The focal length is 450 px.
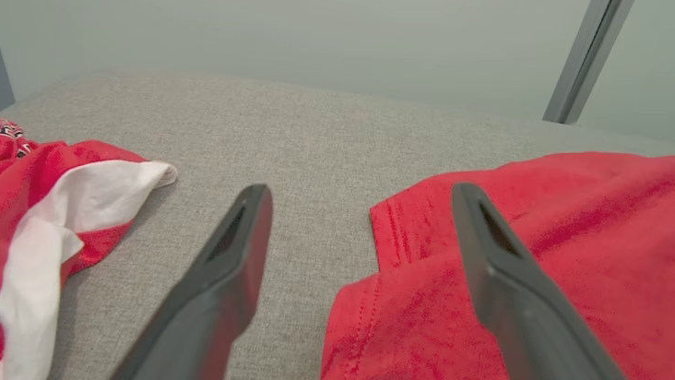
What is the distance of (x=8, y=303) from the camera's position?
17.3cm

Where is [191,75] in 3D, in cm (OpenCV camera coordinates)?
(-14.7, -11.6, 45.9)

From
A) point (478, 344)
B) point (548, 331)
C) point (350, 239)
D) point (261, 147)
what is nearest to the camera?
point (548, 331)

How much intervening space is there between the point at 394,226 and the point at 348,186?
51mm

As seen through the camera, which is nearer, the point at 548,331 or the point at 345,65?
the point at 548,331

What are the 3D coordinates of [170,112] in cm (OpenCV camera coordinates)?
(-13.6, -6.4, 37.6)

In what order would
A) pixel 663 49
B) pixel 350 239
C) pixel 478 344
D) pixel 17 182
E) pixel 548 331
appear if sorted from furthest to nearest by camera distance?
pixel 663 49 → pixel 350 239 → pixel 17 182 → pixel 478 344 → pixel 548 331

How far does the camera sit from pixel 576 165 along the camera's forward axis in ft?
0.97

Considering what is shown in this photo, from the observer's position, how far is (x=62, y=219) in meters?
0.22

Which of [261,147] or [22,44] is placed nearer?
[261,147]

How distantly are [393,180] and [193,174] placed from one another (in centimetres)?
13.4

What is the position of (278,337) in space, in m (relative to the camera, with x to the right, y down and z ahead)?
(-0.026, 0.067, 0.211)

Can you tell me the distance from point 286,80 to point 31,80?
0.44 m

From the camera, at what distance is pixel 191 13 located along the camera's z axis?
27.19 inches

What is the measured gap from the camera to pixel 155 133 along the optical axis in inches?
13.53

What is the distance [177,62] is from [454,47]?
44.4 cm

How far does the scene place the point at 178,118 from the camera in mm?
365

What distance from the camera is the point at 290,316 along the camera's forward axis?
8.66 inches

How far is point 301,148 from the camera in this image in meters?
0.34

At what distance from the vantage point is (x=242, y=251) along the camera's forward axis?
8.6 cm

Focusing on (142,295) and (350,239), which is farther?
(350,239)

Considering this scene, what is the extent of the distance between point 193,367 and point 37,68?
88.8 cm

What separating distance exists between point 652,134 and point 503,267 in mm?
862
